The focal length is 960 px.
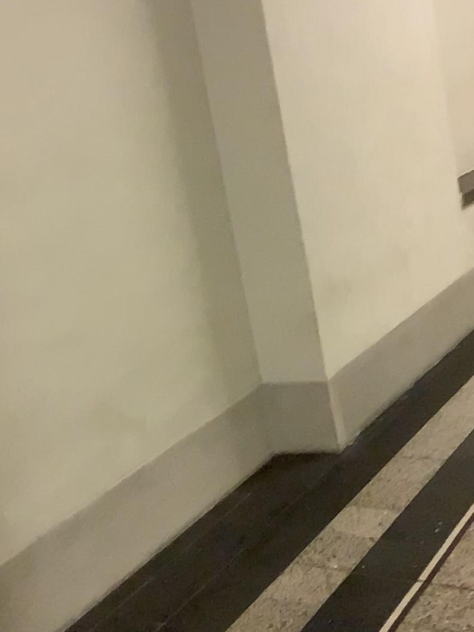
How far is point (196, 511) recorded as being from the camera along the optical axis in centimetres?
345

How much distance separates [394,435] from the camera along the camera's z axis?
150 inches

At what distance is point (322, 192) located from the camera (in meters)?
3.77

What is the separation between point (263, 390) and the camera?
3.77 meters

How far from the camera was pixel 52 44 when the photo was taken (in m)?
2.89

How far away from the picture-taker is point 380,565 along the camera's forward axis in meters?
2.86

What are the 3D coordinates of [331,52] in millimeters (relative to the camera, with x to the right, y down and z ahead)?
(386, -1077, 3893)

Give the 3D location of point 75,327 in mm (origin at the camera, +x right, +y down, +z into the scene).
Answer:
(-501, 34, 2949)

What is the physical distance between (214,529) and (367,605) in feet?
2.62

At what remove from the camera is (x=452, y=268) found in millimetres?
4890

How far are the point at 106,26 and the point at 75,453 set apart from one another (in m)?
1.39

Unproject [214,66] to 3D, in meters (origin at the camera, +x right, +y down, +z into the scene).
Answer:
(-0.08, -0.92, 3.50)

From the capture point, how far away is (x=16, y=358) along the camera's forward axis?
8.98 ft

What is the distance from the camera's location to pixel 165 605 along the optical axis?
9.38 ft

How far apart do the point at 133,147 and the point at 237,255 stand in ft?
2.17
